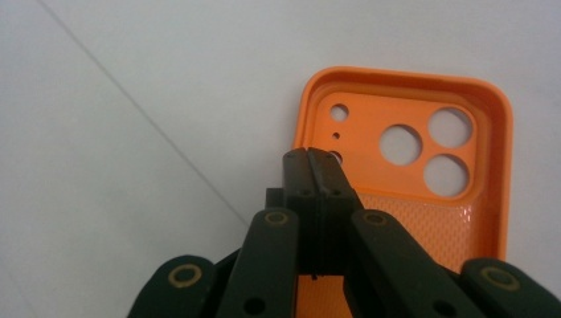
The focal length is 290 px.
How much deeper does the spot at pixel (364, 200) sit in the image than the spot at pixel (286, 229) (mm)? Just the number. 32
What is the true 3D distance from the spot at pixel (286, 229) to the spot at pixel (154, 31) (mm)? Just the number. 128
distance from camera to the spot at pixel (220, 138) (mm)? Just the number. 128
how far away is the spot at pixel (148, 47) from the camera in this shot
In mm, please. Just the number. 141
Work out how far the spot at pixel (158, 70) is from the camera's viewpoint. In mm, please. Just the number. 138
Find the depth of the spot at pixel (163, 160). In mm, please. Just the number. 129
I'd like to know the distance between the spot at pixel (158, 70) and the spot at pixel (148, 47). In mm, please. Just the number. 15
